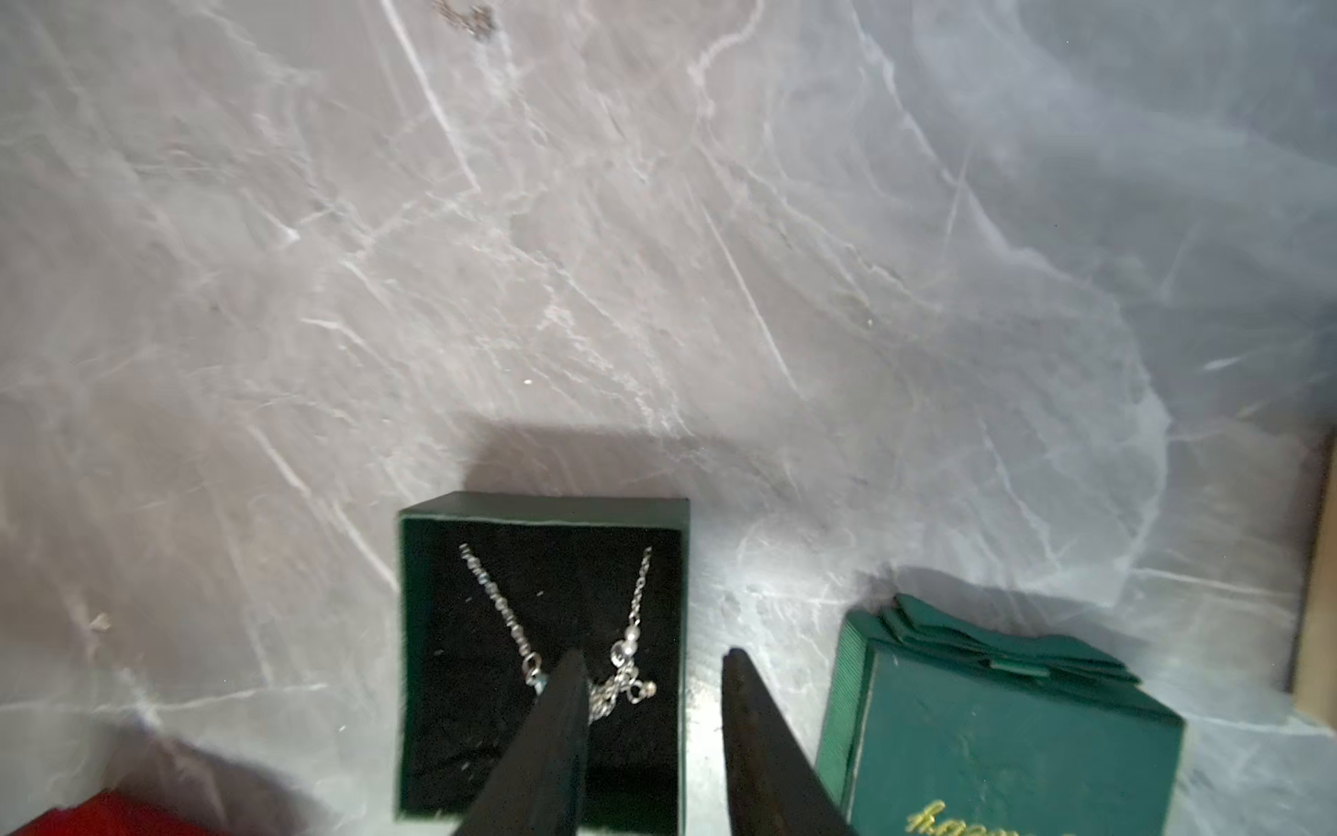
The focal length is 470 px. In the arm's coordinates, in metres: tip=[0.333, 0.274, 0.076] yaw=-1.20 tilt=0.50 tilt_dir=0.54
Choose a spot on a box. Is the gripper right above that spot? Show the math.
Box: at (543, 507)
Spot straight below the gripper: (671, 592)
Gap right in the picture ≈ -0.041 m
Gap up in the picture ≈ 0.022 m
Picture right, in the arm's axes = (cos(yaw), sin(yaw)) = (cos(-1.20), sin(-1.20)) = (0.362, -0.932)
Picture up, in the arm's axes = (-sin(yaw), cos(yaw)) = (0.932, 0.362)
Move = gap right × picture right + gap up × picture up = -0.041 × (0.362, -0.932) + 0.022 × (0.932, 0.362) = (0.006, 0.046) m
Target = tip + move = (0.333, 0.274) + (0.006, 0.046) = (0.339, 0.320) m
Distance to move = √(0.006² + 0.046²) = 0.046 m
Lined up (within 0.02 m)? 0.046 ≥ 0.02, so no
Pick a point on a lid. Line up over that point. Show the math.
Lid: at (1012, 738)
Spot straight below the gripper: (671, 592)
Gap right in the picture ≈ 0.096 m
Gap up in the picture ≈ -0.035 m
Picture right, in the arm's axes = (cos(yaw), sin(yaw)) = (cos(-1.20), sin(-1.20)) = (0.362, -0.932)
Picture up, in the arm's axes = (-sin(yaw), cos(yaw)) = (0.932, 0.362)
Move = gap right × picture right + gap up × picture up = 0.096 × (0.362, -0.932) + (-0.035) × (0.932, 0.362) = (0.002, -0.102) m
Target = tip + move = (0.333, 0.274) + (0.002, -0.102) = (0.335, 0.172) m
Distance to move = √(0.002² + (-0.102)²) = 0.102 m
Already lined up (within 0.02 m)? 0.102 ≥ 0.02, so no
